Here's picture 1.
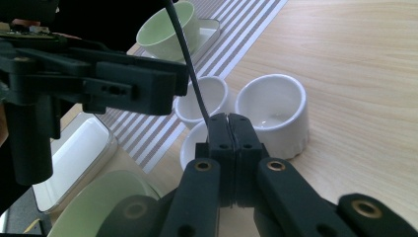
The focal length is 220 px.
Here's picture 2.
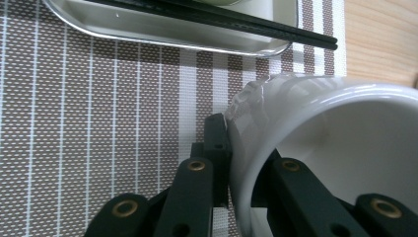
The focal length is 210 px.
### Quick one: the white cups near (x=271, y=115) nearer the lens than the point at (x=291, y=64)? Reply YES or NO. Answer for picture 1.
YES.

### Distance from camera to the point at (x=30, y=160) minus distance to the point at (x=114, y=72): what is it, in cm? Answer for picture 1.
About 6.3 cm further away.

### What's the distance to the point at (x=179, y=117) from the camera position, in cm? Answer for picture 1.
About 22.6 cm.

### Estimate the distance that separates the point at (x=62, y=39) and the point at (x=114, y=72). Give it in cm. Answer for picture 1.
8.6 cm or so.

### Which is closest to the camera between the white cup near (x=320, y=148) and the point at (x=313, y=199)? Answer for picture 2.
The point at (x=313, y=199) is nearer the lens.

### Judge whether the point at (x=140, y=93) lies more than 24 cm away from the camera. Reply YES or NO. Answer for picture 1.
NO.

